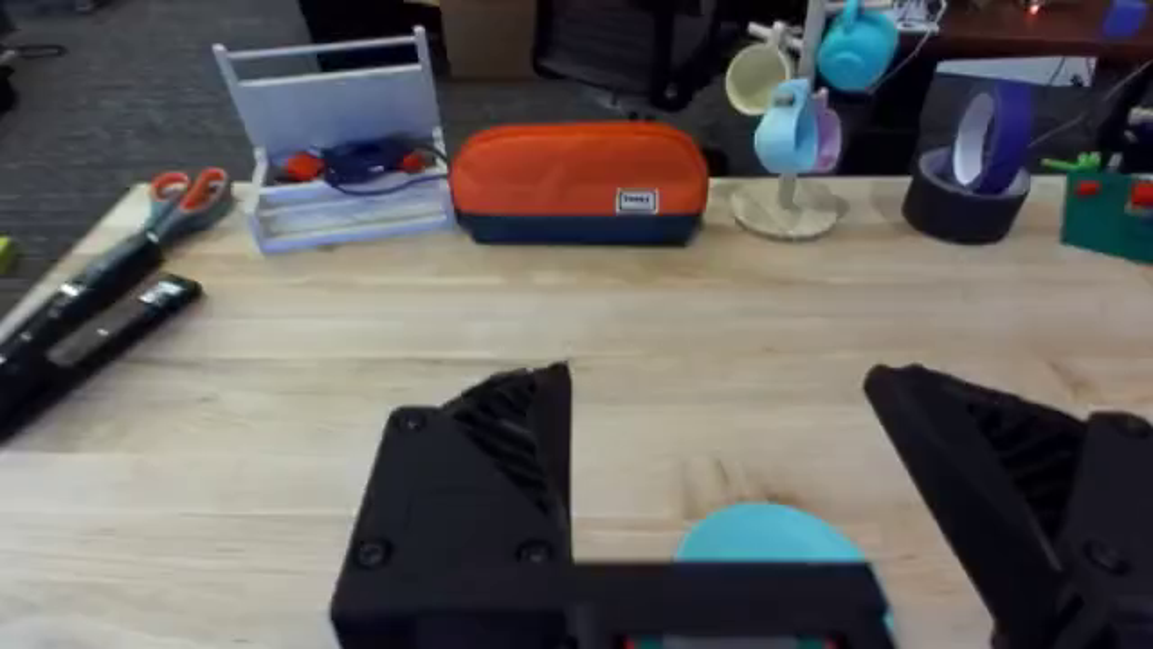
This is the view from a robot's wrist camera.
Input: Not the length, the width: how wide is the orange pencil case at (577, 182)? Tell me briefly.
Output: 4.1 inches wide.
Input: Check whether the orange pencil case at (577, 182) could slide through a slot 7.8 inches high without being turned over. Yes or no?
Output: yes
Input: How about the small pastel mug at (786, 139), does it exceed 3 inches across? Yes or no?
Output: no
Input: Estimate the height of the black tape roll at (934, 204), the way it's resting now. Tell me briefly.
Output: I'd say 1.8 inches.
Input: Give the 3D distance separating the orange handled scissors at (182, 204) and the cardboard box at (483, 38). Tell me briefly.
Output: ~102.0 inches
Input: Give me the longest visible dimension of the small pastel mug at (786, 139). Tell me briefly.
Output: I make the small pastel mug at (786, 139) about 2.9 inches.
